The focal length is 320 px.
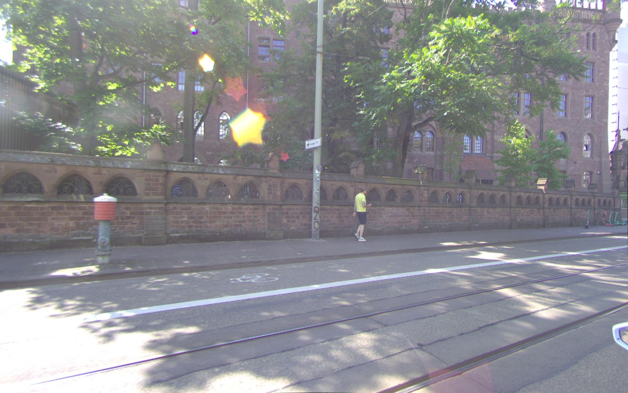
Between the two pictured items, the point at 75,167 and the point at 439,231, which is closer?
the point at 75,167

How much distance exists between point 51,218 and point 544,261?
476 inches

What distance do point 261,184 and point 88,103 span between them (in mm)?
6037

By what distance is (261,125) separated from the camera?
1296 cm

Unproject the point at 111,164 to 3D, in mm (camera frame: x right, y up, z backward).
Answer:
(-5252, 839, -8266)

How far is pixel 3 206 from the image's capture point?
7225 millimetres

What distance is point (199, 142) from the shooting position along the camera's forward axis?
2753cm

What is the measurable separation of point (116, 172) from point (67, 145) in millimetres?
2677

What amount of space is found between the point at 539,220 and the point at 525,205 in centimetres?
177

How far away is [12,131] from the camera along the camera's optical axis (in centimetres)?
907

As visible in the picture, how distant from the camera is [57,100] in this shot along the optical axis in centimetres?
1086

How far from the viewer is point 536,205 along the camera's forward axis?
63.0 ft

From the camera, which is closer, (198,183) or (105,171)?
(105,171)

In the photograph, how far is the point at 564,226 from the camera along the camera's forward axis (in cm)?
1813

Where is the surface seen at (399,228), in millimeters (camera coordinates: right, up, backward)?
(3480, -1170, -13404)

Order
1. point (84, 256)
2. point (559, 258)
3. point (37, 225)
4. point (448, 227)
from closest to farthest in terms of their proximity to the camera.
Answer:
point (84, 256) → point (37, 225) → point (559, 258) → point (448, 227)

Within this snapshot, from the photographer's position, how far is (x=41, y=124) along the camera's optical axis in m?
8.96

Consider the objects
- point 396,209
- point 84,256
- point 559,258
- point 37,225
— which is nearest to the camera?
point 84,256

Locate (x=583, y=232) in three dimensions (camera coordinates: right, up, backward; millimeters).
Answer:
(13739, -1655, -16599)

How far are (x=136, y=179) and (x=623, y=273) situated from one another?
1157 cm

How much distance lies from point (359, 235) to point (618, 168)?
45.1 metres

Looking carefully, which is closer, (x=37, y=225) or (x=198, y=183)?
(x=37, y=225)

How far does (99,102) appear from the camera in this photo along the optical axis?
10.1m
